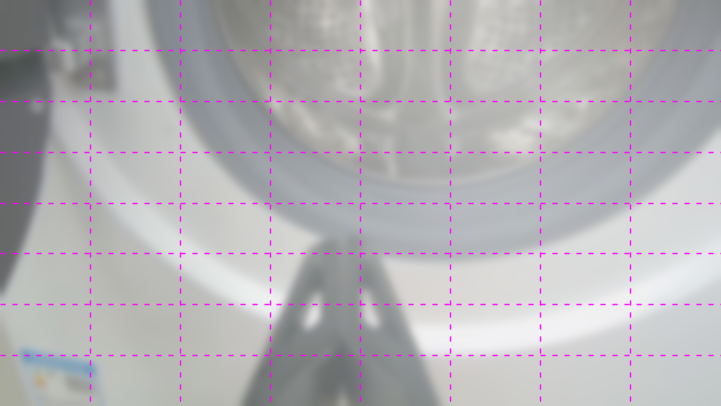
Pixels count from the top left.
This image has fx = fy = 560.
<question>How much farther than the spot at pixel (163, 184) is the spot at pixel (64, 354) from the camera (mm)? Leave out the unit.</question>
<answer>93</answer>
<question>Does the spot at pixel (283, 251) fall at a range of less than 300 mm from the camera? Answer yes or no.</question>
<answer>No.</answer>
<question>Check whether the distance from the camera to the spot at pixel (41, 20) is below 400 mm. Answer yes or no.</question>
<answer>Yes.</answer>
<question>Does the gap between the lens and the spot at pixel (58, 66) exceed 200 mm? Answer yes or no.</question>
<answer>Yes.</answer>
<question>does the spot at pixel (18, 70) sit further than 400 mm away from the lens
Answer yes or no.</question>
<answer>No.</answer>
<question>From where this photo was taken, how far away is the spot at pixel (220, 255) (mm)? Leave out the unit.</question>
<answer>426</answer>
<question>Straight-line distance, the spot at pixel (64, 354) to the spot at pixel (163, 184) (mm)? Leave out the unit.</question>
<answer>215</answer>
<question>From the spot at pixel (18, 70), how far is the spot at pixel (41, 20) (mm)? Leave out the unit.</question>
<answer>29</answer>
